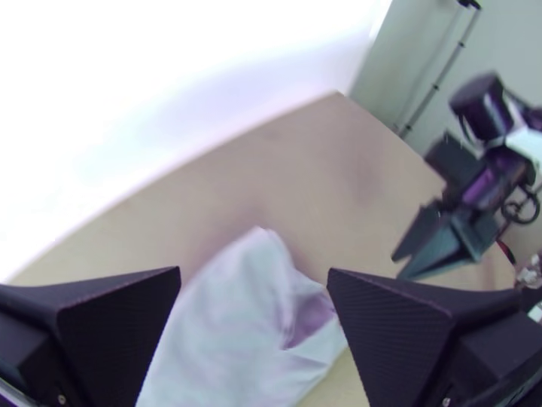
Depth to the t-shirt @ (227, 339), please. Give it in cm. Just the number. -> 26.5
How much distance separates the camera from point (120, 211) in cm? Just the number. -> 34.5
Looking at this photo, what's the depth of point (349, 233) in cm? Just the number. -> 41.6
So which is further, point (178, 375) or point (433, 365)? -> point (178, 375)
